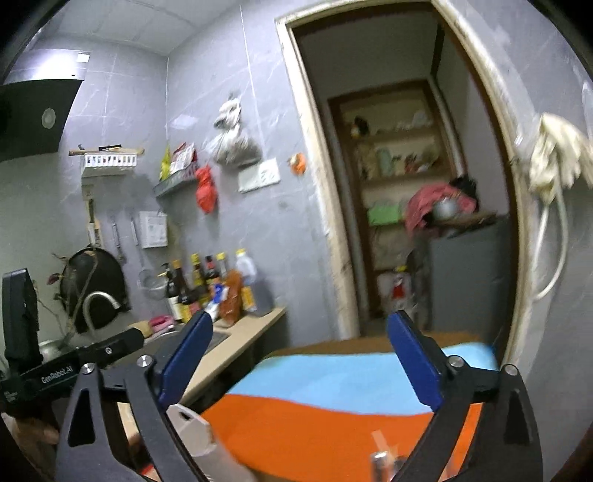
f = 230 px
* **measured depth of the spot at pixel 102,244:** 26 inches
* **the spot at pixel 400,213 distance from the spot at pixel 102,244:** 79 inches
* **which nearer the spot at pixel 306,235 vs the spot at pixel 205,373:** the spot at pixel 205,373
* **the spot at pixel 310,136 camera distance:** 28 inches
